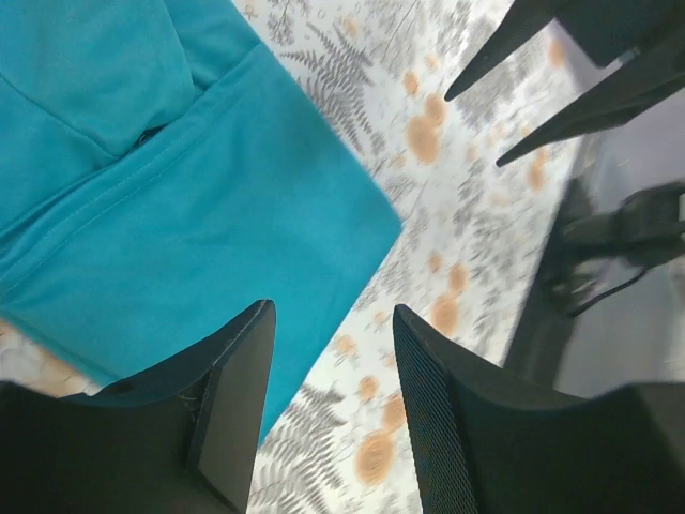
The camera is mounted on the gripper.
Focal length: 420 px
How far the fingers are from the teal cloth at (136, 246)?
Approximately 5.5 inches.
